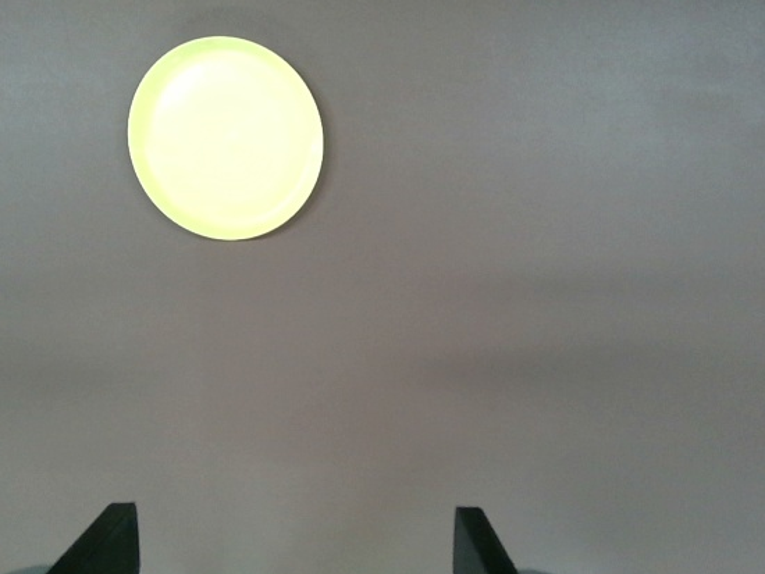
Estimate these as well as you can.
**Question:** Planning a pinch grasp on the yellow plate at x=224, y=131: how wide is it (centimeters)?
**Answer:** I'd estimate 18.3 cm.

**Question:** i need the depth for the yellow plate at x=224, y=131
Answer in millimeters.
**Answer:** The yellow plate at x=224, y=131 sits about 520 mm away.

